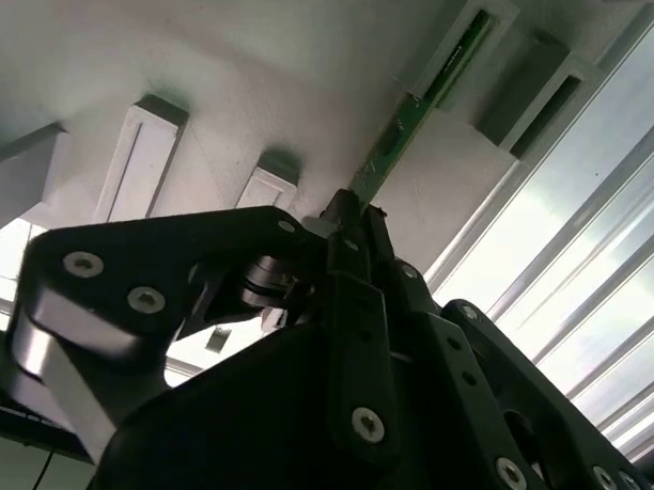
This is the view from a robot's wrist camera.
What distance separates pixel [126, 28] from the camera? That's 5.5 in.
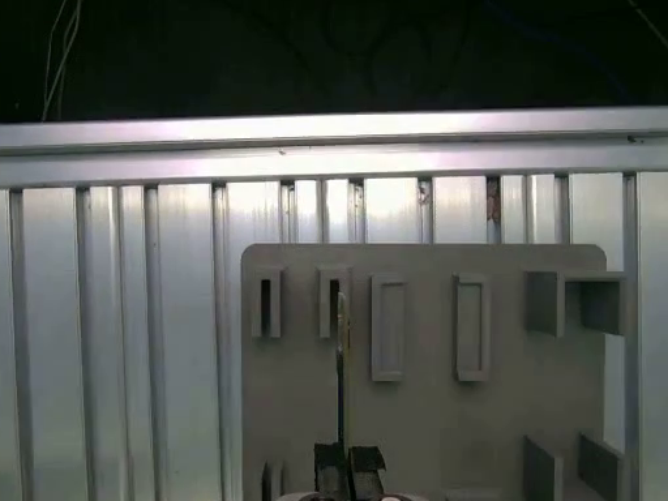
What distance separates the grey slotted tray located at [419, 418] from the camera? That's 11.5 in.
